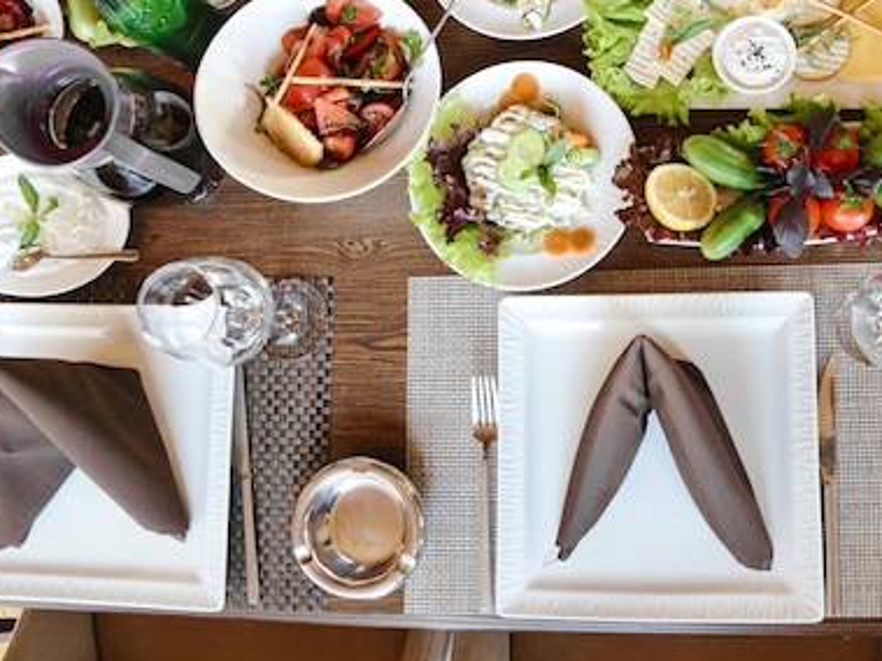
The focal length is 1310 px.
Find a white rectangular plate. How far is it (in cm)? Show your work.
Position in the image: (652, 492)
Edge pixels: (643, 620), (673, 296)
Apparent size = √((673 - 643)² + (620 - 296)²) = 325 px
True size ≈ 28.3 cm
Distance from the camera = focal length × true size / apparent size = 1310 × 28.3 / 325 = 114.1 cm
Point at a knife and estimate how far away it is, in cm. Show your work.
Position in the image: (829, 485)
Edge pixels: (831, 352), (834, 615)
Apparent size = √((834 - 831)² + (615 - 352)²) = 263 px
True size ≈ 22.7 cm
Distance from the camera = focal length × true size / apparent size = 1310 × 22.7 / 263 = 113.1 cm
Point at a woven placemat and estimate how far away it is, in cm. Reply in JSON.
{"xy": [862, 424], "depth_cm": 114.1}
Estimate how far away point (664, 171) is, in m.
1.140
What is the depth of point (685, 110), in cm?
119.2
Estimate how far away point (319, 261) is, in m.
1.232
